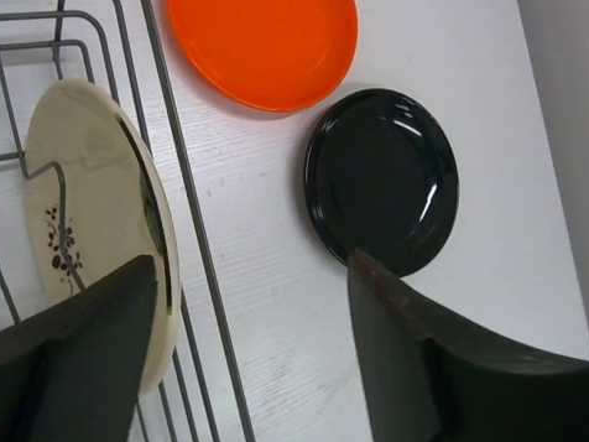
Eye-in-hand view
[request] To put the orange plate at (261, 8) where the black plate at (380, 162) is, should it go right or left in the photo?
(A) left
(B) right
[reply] B
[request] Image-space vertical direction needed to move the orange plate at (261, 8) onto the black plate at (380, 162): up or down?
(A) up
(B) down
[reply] B
